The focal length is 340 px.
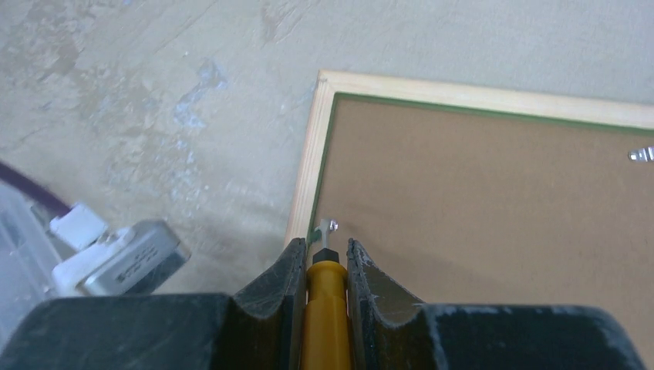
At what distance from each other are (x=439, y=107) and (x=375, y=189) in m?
0.073

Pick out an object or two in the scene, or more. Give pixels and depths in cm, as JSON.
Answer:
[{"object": "yellow screwdriver", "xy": [327, 309], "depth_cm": 10.5}]

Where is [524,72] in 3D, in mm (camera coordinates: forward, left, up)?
(230, -132, 82)

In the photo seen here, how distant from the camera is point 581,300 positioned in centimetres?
20.1

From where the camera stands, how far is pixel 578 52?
0.741 ft

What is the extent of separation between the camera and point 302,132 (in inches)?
9.81

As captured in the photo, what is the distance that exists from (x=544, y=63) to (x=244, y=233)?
243 millimetres

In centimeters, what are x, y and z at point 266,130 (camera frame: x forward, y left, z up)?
(25.3, 5.1, 4.5)

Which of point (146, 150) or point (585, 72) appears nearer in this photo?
point (585, 72)

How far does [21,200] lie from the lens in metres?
0.239

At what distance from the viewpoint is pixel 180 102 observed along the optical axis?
0.879 ft

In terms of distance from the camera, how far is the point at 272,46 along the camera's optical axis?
0.262 meters

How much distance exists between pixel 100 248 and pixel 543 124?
26.3 cm

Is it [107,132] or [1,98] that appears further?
[1,98]

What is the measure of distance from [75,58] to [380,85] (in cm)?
26.7

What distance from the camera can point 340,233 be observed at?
234 millimetres

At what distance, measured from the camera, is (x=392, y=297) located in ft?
0.265

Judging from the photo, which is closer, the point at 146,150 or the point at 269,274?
the point at 269,274
